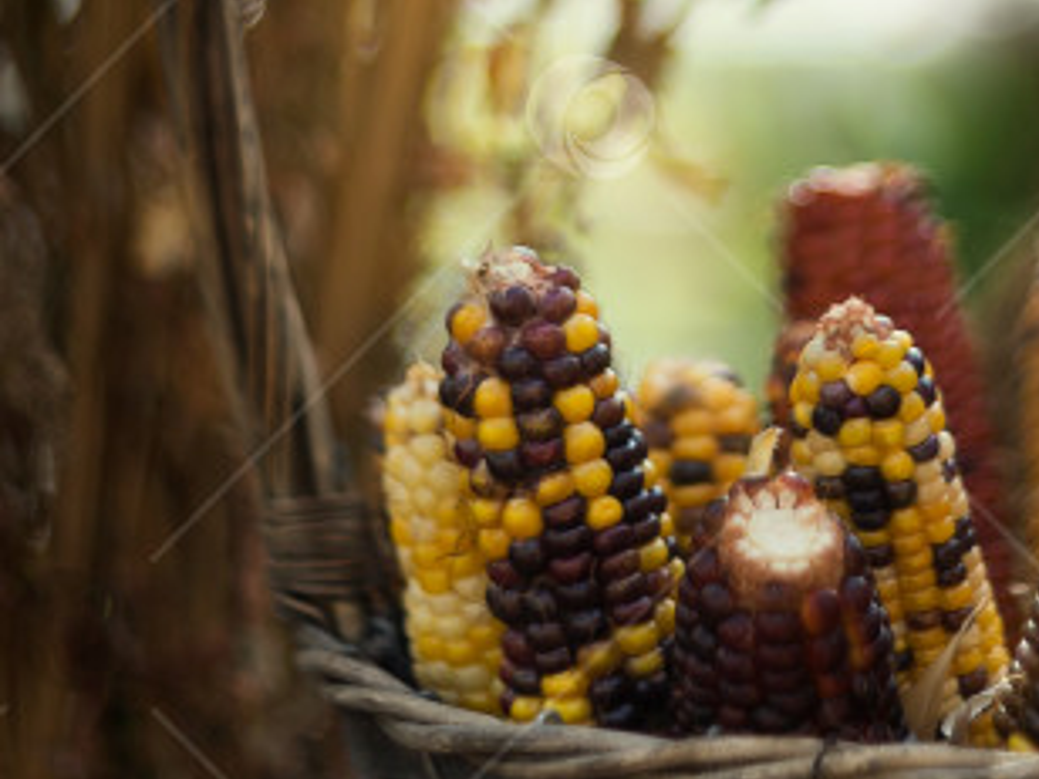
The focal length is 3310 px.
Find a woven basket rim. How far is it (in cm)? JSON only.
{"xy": [895, 770], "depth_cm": 60.8}
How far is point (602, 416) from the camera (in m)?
0.655
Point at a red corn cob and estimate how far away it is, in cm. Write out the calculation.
Position in the image: (912, 295)
Edge pixels: (831, 170), (1013, 615)
Size in pixels = √((1013 − 831)² + (615 − 170)²) = 481 px
True size ≈ 10.7 cm
Distance from the camera = focal length × true size ÷ size in pixels = 3310 × 10.7 ÷ 481 = 73.6 cm
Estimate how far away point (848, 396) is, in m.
0.657
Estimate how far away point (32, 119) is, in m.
0.827
